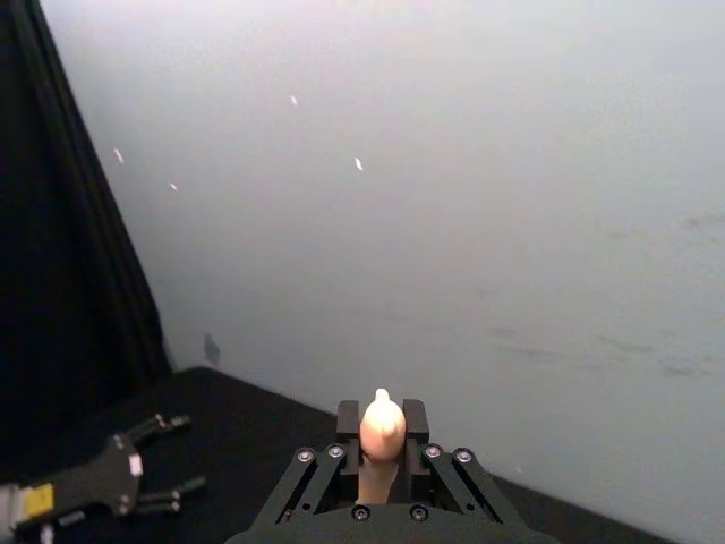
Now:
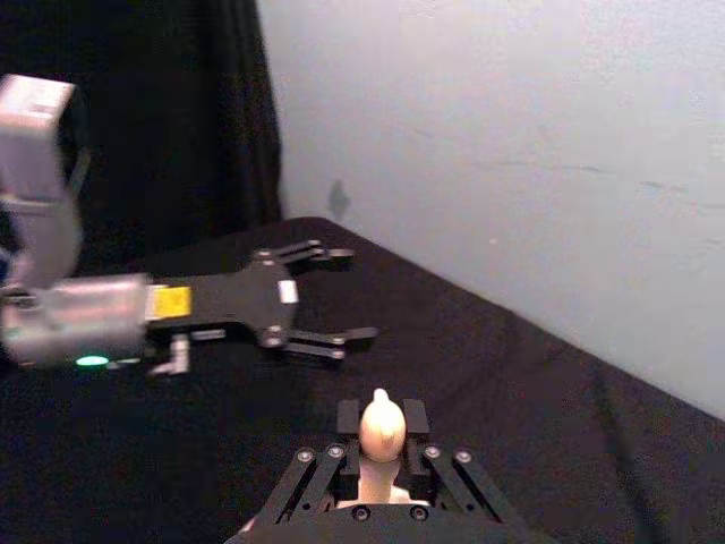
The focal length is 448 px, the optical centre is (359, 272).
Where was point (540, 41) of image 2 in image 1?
[307, 231]
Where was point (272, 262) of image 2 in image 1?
[122, 444]
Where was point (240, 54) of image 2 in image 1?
[106, 243]
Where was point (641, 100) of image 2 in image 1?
[370, 266]
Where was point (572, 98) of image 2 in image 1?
[336, 266]
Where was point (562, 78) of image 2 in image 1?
[326, 254]
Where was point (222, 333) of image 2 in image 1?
[81, 515]
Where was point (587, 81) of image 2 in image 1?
[340, 255]
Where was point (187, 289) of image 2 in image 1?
[49, 487]
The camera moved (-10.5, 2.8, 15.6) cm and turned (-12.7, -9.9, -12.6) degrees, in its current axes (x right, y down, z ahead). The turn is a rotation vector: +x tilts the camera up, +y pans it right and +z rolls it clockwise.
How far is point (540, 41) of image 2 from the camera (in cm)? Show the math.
In image 1: (307, 231)
Lens distortion: small
With the camera's turn undone = (307, 231) rotated by (12.7, 9.9, 12.6) degrees = (406, 126)
Disparity in x = 406 − 540 = -134 px
Pixels from centre = 406 − 359 = 47 px
Depth = (focal length × move right − pixels from centre × move ahead) / disparity = (448 × (-10.5) − 47 × 15.6) / (-134) = (-4704 − 733.2) / (-134) = -5437.2 / (-134) = 40.6 cm
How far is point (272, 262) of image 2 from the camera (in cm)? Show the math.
In image 1: (122, 444)
Lens distortion: small
With the camera's turn undone = (122, 444) rotated by (12.7, 9.9, 12.6) degrees = (204, 289)
Disparity in x = 204 − 272 = -68 px
Pixels from centre = 204 − 359 = -155 px
Depth = (focal length × move right − pixels from centre × move ahead) / disparity = (448 × (-10.5) − (-155) × 15.6) / (-68) = (-4704 − (-2418)) / (-68) = -2286 / (-68) = 33.6 cm
